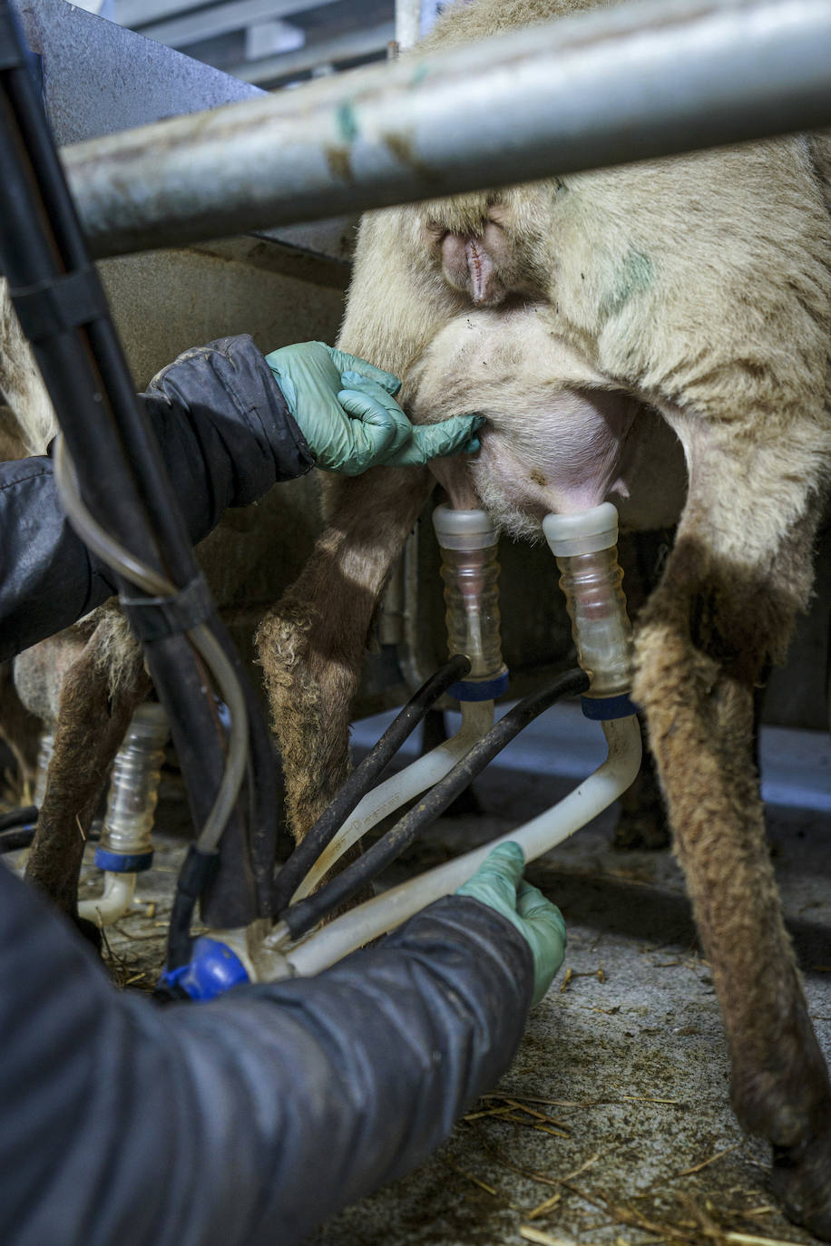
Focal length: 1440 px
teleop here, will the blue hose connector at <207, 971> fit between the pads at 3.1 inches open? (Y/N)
Y
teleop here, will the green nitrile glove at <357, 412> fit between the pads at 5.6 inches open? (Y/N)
Y
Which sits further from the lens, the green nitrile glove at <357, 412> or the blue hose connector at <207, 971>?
the green nitrile glove
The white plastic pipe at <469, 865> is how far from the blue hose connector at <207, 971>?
8 inches
